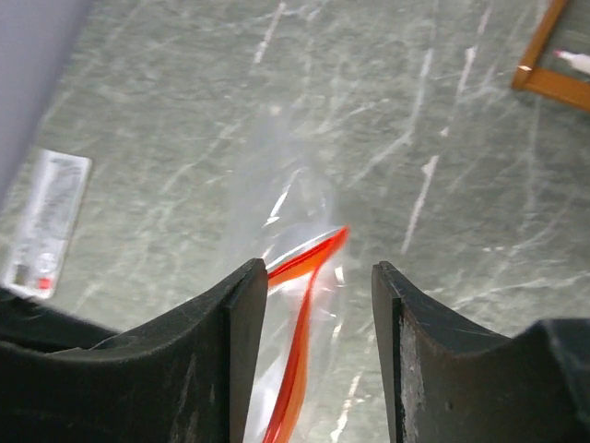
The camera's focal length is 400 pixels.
| the point at (447, 334) depth estimate | 0.074 metres |
| depth at the point at (568, 246) | 0.315 metres |
| the point at (525, 57) depth | 0.318 metres |
| lens-to-point at (18, 205) distance | 0.540 metres |
